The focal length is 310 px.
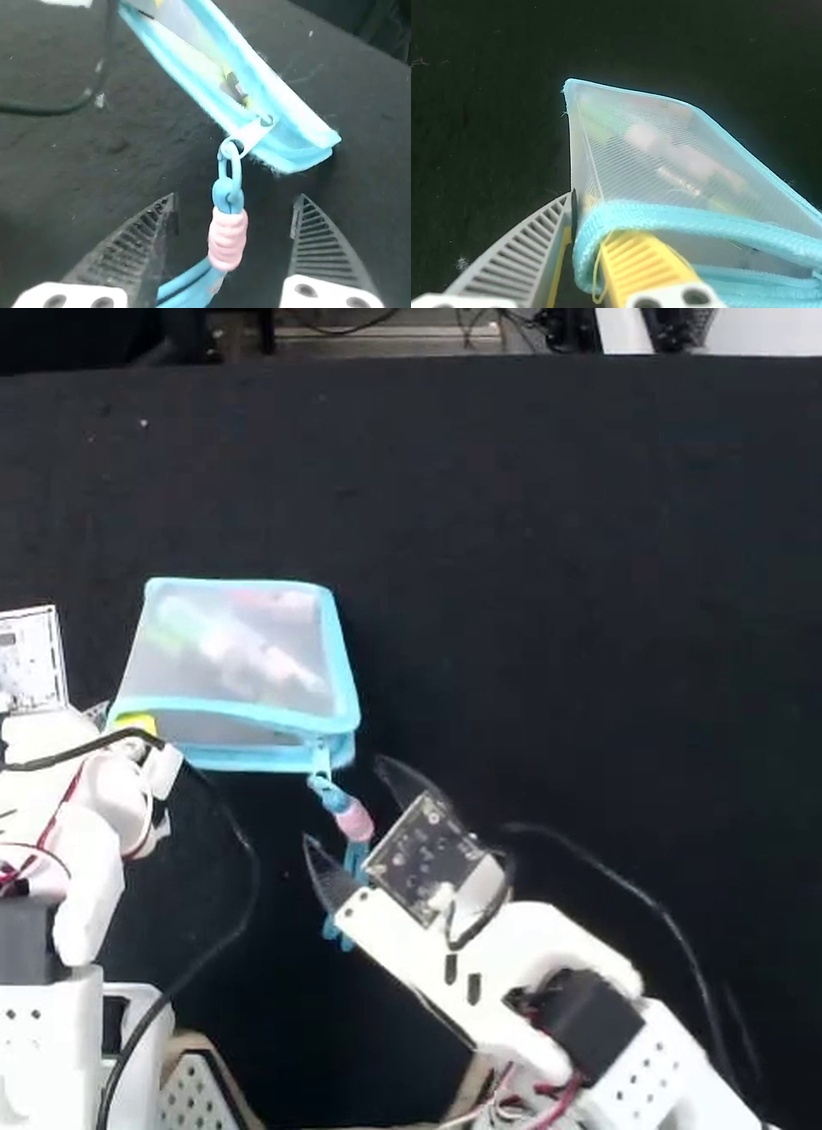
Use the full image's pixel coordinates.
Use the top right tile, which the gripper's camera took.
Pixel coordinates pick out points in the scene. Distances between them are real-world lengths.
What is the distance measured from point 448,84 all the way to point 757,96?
31.6 cm

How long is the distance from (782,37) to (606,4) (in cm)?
22.4

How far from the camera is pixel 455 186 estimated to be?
0.828 feet

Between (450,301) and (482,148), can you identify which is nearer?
(450,301)

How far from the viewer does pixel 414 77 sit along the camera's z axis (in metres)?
0.288

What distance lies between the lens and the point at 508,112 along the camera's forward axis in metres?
0.292

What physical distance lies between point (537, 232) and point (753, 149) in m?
0.266

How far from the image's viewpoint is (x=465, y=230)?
0.238 metres

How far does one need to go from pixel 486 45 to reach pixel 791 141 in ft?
1.077

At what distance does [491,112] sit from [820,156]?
32.8 cm

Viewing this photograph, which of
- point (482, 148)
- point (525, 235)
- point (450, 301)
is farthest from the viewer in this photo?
point (482, 148)

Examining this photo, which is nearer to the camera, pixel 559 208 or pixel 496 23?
pixel 559 208

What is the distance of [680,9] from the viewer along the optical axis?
393 mm

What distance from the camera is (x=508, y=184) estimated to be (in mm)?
260

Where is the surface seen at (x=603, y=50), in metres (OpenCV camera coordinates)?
(-0.014, -0.113, 0.341)

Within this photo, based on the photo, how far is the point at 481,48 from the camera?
317 mm

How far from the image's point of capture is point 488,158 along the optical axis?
0.268 meters

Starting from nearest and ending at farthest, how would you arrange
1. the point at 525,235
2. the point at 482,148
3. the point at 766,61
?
the point at 525,235, the point at 482,148, the point at 766,61

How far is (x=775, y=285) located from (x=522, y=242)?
0.095 m

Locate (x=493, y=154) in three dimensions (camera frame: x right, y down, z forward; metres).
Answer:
(-0.108, 0.001, 0.271)

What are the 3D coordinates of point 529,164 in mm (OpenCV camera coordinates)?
(-76, 10, 270)

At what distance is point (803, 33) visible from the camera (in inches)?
16.05
